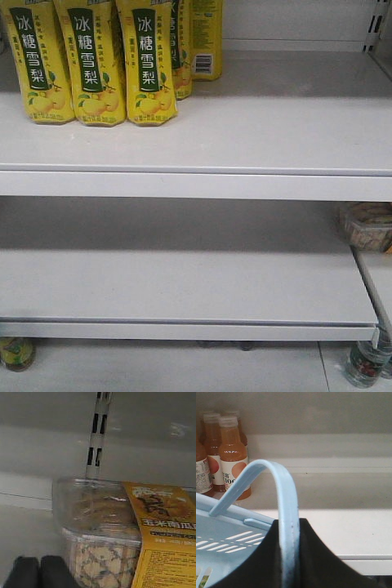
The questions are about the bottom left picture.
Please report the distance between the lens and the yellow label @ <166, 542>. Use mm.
423 mm.
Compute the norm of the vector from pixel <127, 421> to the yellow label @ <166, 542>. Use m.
0.228 m.
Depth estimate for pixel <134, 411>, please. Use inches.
23.3 in.
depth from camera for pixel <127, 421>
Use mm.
597 mm.
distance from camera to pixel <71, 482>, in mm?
538 mm.
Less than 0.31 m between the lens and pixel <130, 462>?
No.
